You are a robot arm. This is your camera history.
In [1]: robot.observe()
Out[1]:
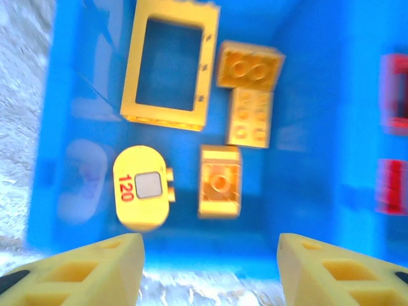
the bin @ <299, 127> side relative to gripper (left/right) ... Right.
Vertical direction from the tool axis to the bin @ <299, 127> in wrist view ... Up.
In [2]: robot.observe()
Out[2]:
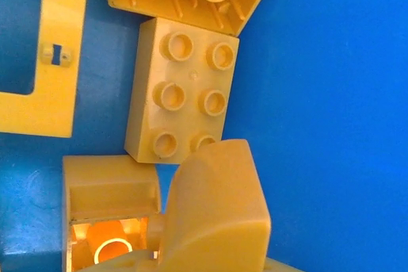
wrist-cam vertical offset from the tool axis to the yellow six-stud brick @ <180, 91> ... 4.4 centimetres up.
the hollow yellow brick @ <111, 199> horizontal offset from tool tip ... 2.8 centimetres to the left.
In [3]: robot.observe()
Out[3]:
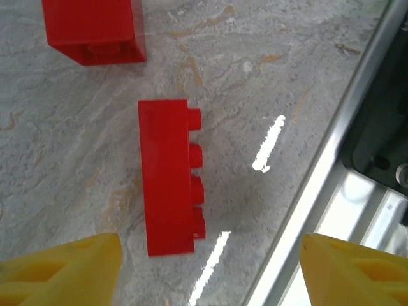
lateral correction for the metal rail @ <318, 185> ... 6.1 centimetres to the right.
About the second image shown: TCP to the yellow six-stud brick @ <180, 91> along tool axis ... 3.6 centimetres.
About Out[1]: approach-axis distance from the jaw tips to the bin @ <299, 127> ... 9.1 centimetres.
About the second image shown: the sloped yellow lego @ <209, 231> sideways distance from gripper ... 0.3 centimetres to the right.
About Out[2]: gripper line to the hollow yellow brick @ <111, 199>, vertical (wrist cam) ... 1.1 centimetres up.
